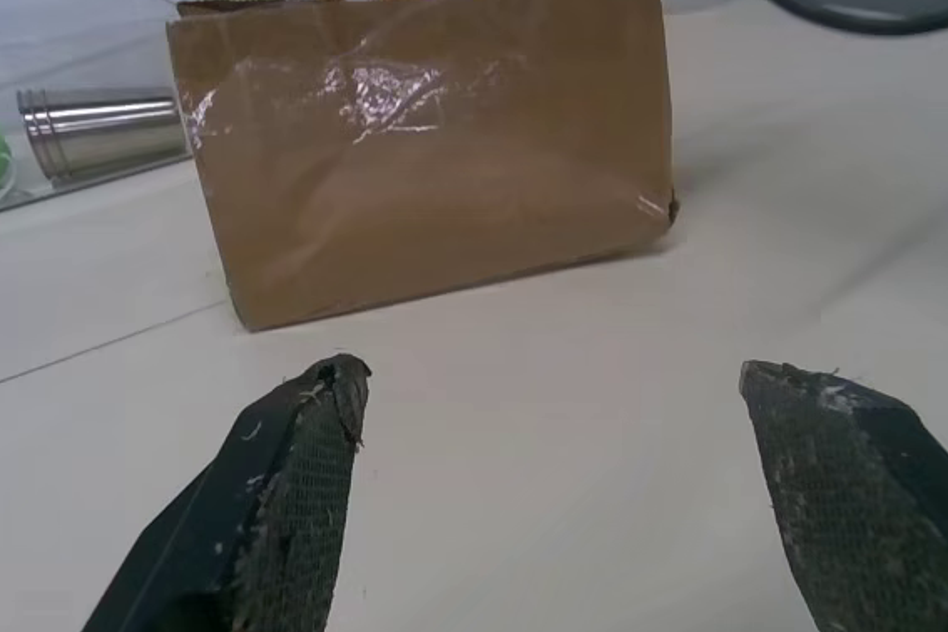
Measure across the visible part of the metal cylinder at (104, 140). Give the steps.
Real size ≈ 5.9 cm
Edge pixels: (99, 90), (108, 178)
Size in pixels = √((108 − 99)² + (178 − 90)²) = 88 px
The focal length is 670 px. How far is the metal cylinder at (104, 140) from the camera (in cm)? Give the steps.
Distance from the camera = focal length × real size ÷ size in pixels = 670 × 5.9 ÷ 88 = 44.9 cm
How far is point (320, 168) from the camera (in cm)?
27.2
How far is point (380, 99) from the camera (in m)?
0.272
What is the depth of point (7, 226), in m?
0.407
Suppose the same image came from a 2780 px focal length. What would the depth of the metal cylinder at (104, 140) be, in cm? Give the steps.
Distance from the camera = focal length × real size ÷ size in pixels = 2780 × 5.9 ÷ 88 = 186.4 cm
